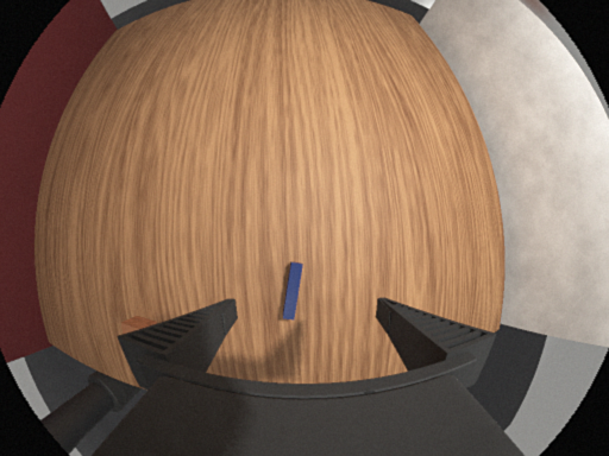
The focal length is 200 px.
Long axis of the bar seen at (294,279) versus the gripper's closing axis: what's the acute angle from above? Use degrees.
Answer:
~81 degrees
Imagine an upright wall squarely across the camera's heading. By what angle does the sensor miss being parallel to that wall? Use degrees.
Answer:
~81 degrees
